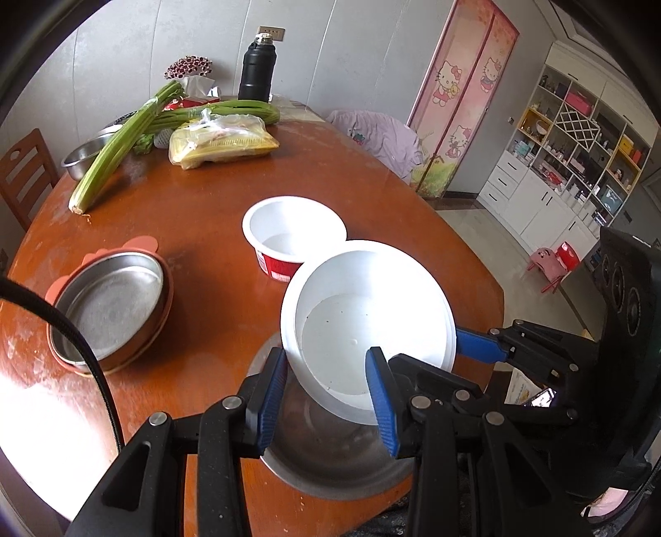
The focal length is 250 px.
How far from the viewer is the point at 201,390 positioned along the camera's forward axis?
0.601 ft

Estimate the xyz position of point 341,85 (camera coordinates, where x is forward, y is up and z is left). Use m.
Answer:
(1.030, 1.085, -0.072)

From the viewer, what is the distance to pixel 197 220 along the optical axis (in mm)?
307

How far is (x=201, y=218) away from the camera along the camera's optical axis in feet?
1.021

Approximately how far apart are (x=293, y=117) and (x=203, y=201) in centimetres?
59.2

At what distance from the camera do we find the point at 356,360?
16.7cm

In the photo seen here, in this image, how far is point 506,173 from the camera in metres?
2.162

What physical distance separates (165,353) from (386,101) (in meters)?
1.651

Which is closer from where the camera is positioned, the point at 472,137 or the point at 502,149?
the point at 472,137

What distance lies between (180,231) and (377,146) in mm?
1299

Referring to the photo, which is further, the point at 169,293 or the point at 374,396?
the point at 169,293

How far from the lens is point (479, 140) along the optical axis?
1813mm

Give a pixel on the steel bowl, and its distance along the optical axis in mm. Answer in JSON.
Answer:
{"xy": [331, 450], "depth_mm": 174}

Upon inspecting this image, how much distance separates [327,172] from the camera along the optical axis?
467 millimetres

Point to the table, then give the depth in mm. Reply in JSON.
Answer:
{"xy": [206, 231], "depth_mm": 297}

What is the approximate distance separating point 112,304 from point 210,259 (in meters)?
0.126

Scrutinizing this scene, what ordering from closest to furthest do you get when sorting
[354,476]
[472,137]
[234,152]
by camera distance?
1. [354,476]
2. [234,152]
3. [472,137]

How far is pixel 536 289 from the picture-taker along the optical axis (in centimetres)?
186.9

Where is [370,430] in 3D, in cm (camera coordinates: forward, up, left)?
(19.2, -12.2, -3.6)
